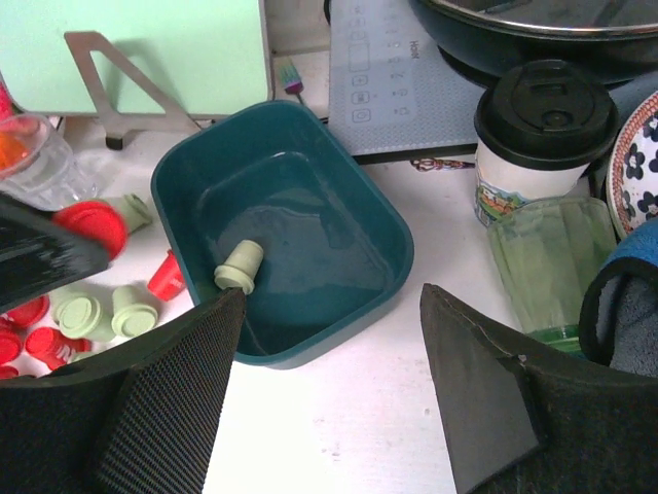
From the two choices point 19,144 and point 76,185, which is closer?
point 76,185

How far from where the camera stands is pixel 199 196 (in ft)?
1.377

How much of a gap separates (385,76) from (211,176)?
20.6 centimetres

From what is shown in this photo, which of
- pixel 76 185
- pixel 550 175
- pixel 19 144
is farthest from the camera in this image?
pixel 19 144

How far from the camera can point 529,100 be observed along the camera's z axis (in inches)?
10.33

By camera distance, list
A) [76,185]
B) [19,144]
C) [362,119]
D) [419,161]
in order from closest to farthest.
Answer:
[362,119]
[419,161]
[76,185]
[19,144]

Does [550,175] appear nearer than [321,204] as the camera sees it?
Yes

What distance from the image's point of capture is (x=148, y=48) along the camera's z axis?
1.323 feet

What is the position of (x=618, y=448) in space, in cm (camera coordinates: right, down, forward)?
(3.7, 2.6, 5.2)

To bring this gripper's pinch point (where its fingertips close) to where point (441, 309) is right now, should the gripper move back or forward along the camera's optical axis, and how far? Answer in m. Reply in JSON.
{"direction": "back", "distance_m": 0.027}

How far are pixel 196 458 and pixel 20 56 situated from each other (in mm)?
542

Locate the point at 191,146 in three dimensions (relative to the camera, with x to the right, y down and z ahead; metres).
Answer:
(-0.135, -0.099, 0.388)

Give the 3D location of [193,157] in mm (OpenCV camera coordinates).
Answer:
(-136, -90, 396)

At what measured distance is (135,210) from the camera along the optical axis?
403mm

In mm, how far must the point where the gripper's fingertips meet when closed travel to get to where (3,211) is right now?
138

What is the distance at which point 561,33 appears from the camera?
26.6 centimetres

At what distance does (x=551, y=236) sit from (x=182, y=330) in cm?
24.5

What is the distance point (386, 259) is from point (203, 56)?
0.266m

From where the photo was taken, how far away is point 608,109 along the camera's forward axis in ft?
0.818

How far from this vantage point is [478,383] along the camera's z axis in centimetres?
9.2

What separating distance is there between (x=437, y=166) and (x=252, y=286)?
0.705 ft

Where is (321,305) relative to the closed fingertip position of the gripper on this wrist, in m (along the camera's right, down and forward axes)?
(-0.004, 0.029, 0.195)

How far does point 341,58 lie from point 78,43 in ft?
0.836

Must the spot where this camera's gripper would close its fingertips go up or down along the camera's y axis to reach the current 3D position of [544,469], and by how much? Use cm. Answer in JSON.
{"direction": "down", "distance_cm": 1.9}

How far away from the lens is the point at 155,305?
1.220 ft

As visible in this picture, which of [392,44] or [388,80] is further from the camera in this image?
[392,44]

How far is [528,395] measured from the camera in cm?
6.8
